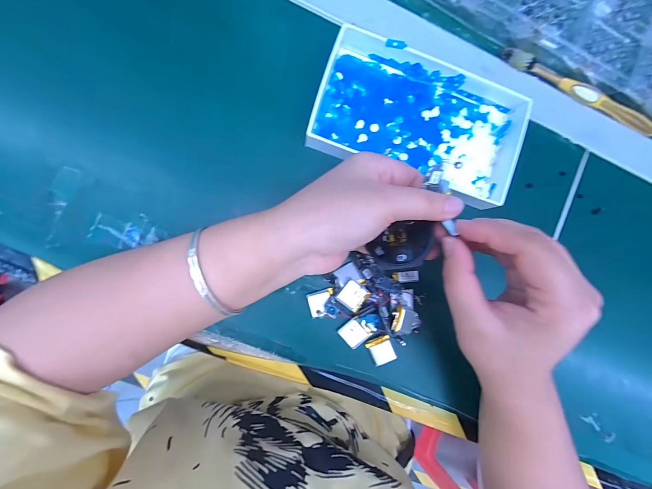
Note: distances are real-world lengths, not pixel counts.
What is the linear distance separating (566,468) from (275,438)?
0.715ft

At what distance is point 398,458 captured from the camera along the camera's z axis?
1.235 feet

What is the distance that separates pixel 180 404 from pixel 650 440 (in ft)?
1.534

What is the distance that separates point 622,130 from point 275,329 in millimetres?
405

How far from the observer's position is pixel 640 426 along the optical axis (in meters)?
0.298

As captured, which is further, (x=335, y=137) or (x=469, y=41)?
(x=469, y=41)

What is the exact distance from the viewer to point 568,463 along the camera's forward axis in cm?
21.8

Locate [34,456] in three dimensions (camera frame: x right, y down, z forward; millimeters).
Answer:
(-144, 105, 145)

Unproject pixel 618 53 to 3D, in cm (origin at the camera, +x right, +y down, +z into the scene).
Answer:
(29.5, -19.2, 29.5)

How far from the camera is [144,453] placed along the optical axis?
0.205 meters

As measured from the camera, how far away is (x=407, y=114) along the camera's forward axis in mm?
263

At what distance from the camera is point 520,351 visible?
16.9cm

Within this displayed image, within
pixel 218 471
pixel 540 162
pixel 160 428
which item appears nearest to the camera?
pixel 218 471

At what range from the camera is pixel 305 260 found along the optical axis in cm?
18.3

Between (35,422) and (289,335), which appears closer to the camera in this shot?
(35,422)

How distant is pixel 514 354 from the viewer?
172 mm

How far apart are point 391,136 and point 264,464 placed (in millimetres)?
273

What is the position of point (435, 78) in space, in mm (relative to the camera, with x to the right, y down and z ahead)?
(98, -149, 263)

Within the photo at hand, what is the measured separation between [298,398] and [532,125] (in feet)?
1.220

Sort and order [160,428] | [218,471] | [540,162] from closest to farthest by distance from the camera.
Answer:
[218,471]
[160,428]
[540,162]

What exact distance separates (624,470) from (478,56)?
16.88 inches

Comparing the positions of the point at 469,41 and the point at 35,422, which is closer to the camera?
the point at 35,422

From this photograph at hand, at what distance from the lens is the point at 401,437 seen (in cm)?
39.6
